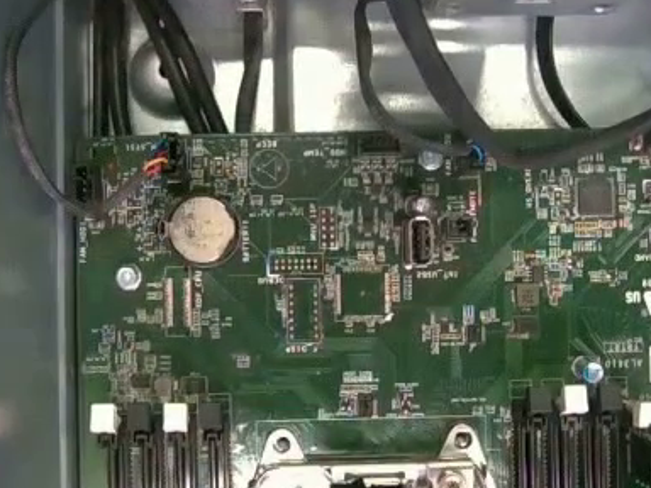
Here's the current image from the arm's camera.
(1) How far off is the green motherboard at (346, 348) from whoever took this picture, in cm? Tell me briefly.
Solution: It's roughly 21.0 centimeters from the lens.
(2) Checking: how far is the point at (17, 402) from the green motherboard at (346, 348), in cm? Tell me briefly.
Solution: Straight line: 9.5 centimeters.
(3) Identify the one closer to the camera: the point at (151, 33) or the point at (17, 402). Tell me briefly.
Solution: Should be the point at (17, 402).
